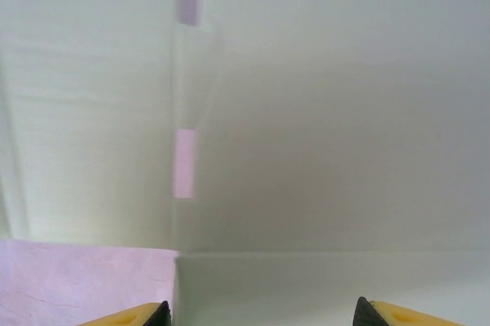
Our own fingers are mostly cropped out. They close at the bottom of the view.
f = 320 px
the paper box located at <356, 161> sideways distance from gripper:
Right 49 millimeters
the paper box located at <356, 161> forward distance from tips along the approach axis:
93 millimeters
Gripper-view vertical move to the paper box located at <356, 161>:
Up
